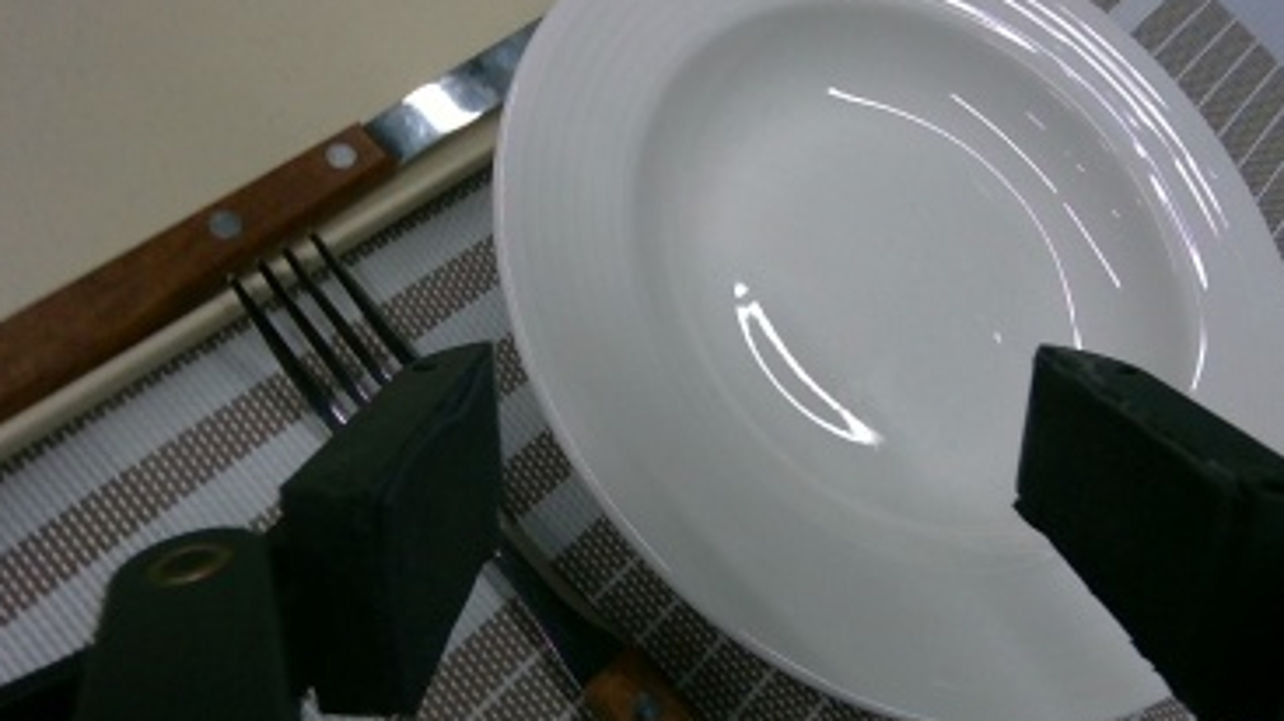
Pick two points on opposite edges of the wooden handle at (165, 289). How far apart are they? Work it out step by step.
True size ≈ 1.5 cm
Edges: (141, 247), (180, 313)
Size in the image = √((180 - 141)² + (313 - 247)²) = 77 px
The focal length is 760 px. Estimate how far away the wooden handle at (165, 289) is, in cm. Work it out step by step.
Depth = focal length · true size / size in the image = 760 · 1.5 / 77 = 14.8 cm
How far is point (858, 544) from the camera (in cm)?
15.5
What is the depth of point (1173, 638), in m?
0.073
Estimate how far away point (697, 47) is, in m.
0.184
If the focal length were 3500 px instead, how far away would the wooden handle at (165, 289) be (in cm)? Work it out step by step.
Depth = focal length · true size / size in the image = 3500 · 1.5 / 77 = 68.2 cm
